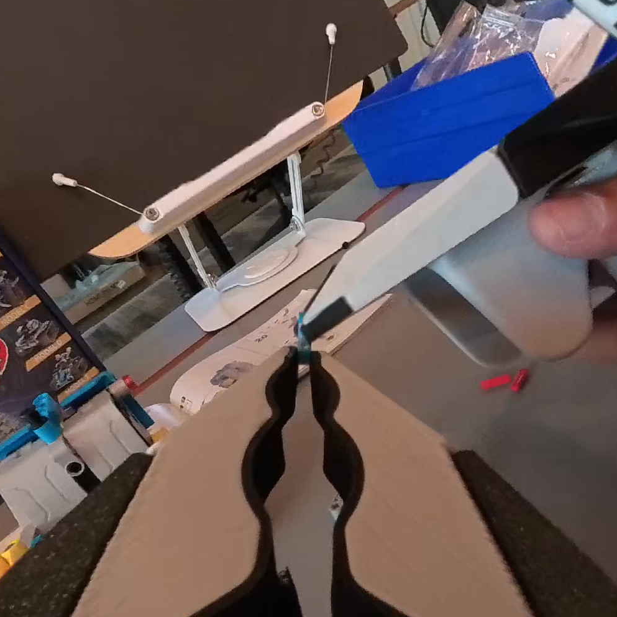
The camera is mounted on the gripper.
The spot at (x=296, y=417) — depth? The spot at (x=296, y=417) sits about 33.9 cm away.
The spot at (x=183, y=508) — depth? The spot at (x=183, y=508) sits about 7.7 cm away.
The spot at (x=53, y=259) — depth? The spot at (x=53, y=259) sits about 48.2 cm away.
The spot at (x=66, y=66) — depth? The spot at (x=66, y=66) sits about 50.5 cm away.
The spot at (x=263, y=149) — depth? The spot at (x=263, y=149) sits about 51.4 cm away.
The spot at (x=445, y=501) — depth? The spot at (x=445, y=501) sits about 7.9 cm away.
